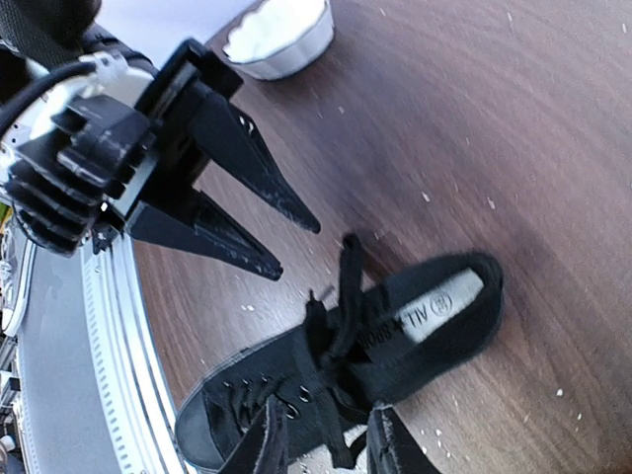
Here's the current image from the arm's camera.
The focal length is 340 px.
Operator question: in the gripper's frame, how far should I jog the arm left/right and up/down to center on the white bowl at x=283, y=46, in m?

The gripper should go 0.040 m left and 0.140 m up.

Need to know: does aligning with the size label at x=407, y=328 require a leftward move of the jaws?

no

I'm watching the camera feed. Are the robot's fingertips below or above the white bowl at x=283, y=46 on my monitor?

The robot's fingertips appear below the white bowl at x=283, y=46 in the photo.

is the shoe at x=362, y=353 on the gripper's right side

yes

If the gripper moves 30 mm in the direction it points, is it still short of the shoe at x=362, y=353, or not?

yes

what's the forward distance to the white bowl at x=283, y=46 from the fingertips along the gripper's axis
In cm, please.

The white bowl at x=283, y=46: 29.0 cm.

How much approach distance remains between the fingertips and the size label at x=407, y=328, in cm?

6.4 cm in the pointing direction.

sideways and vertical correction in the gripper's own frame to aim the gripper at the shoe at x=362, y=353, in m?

To center the shoe at x=362, y=353 on the tool axis, the gripper moves 0.019 m right and 0.030 m down.

